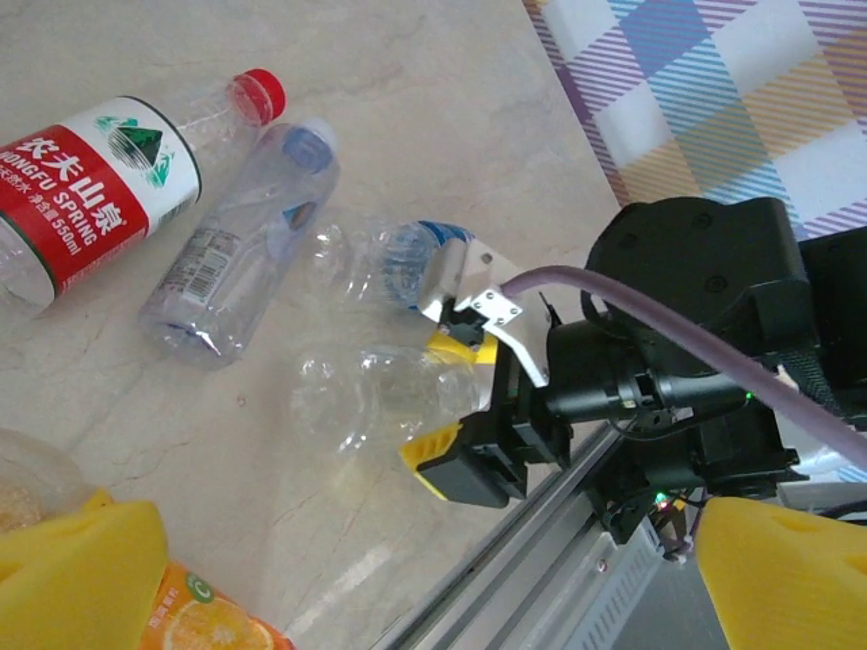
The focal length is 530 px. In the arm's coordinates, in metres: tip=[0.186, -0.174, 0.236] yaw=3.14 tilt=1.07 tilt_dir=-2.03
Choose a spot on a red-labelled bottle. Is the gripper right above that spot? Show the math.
Red-labelled bottle: pixel (91, 183)
Spot straight below the gripper: (129, 563)
Gap right in the picture ≈ -0.062 m
Gap up in the picture ≈ 0.148 m
Picture right, in the arm's axes = (cos(yaw), sin(yaw)) = (cos(3.14), sin(3.14)) = (-1.000, 0.002)
Picture up, in the arm's axes = (-sin(yaw), cos(yaw)) = (-0.002, -1.000)
Move = gap right × picture right + gap up × picture up = -0.062 × (-1.000, 0.002) + 0.148 × (-0.002, -1.000) = (0.062, -0.148) m
New position = tip + move = (0.186, -0.174) + (0.062, -0.148) = (0.248, -0.322) m
Distance to move = √(0.062² + (-0.148)²) = 0.160 m
Lined up (within 0.02 m)? 0.160 ≥ 0.02, so no
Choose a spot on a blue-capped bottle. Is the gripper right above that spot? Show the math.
Blue-capped bottle: pixel (203, 312)
Spot straight below the gripper: (129, 563)
Gap right in the picture ≈ -0.002 m
Gap up in the picture ≈ 0.111 m
Picture right, in the arm's axes = (cos(yaw), sin(yaw)) = (cos(3.14), sin(3.14)) = (-1.000, 0.002)
Picture up, in the arm's axes = (-sin(yaw), cos(yaw)) = (-0.002, -1.000)
Move = gap right × picture right + gap up × picture up = -0.002 × (-1.000, 0.002) + 0.111 × (-0.002, -1.000) = (0.002, -0.111) m
New position = tip + move = (0.186, -0.174) + (0.002, -0.111) = (0.188, -0.285) m
Distance to move = √(0.002² + (-0.111)²) = 0.111 m
Lined up (within 0.02 m)? 0.111 ≥ 0.02, so no
